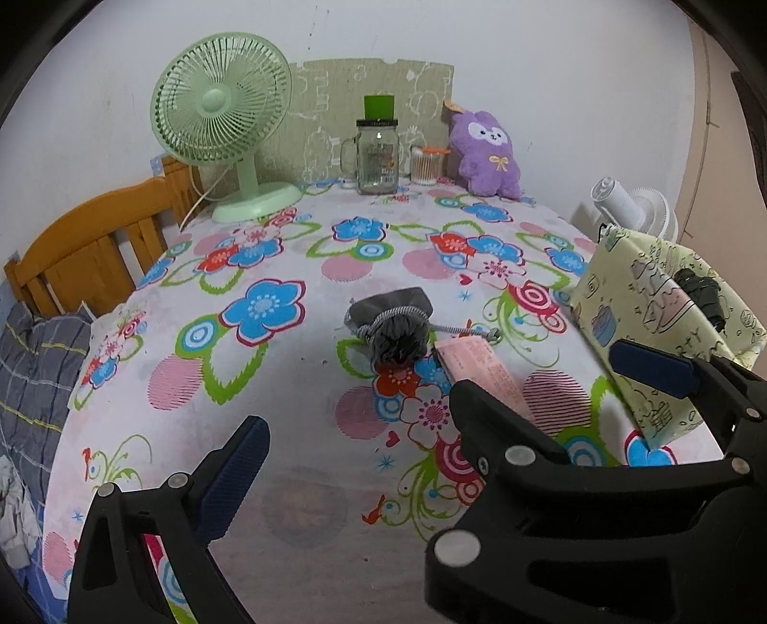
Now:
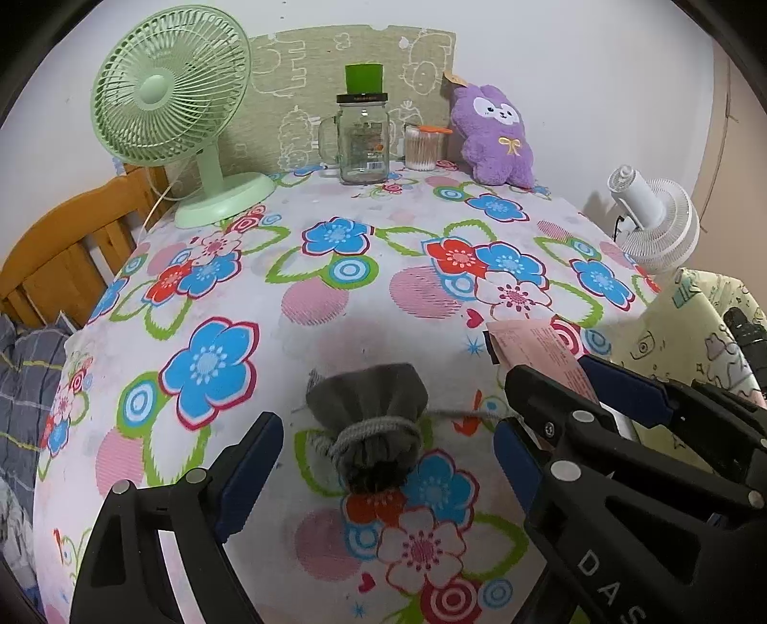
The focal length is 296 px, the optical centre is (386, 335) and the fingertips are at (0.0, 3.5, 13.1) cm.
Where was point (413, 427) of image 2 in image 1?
[424, 314]
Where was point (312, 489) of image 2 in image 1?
[350, 374]
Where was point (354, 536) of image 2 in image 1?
[382, 404]
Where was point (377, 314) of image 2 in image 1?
[394, 276]
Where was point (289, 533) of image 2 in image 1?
[332, 405]
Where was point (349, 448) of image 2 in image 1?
[383, 324]
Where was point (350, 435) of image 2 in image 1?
[382, 316]
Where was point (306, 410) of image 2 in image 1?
[345, 328]
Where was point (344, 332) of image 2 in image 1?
[371, 286]
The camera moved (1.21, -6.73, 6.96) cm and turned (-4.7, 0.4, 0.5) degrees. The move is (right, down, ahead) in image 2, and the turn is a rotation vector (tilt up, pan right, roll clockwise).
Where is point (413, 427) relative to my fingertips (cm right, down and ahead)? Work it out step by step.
Same point in image 1: (424, 314)
Lens distortion: small
Without the rotation = (424, 314) rotated by (4.7, -0.4, -0.5) degrees = (422, 289)
Parallax in y = 289 - 427 = -138 px
Pixels from centre = 289 - 335 = -46 px
Depth = (focal length * move down - pixels from centre * move ahead) / parallax = (296 * (-6.73) - (-46) * 6.96) / (-138) = (-1992.08 - (-320.16)) / (-138) = -1671.92 / (-138) = 12.1 cm
Right of the camera ~ 1.2 cm
Down from the camera ~ 3.9 cm
Offset = (right, down, depth) - fingertips = (1.2, 3.9, 12.1) - (0.0, 3.5, 13.1) = (1.2, 0.4, -1.0) cm
Between the fingers? yes
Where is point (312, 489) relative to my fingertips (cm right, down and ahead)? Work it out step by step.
Same point in image 1: (350, 374)
Lens distortion: too large to triangulate
Depth ~ 13.3 cm
Right of the camera ~ -3.8 cm
Down from the camera ~ 7.9 cm
Offset = (right, down, depth) - fingertips = (-3.8, 7.9, 13.3) - (0.0, 3.5, 13.1) = (-3.8, 4.4, 0.2) cm
Between the fingers? no
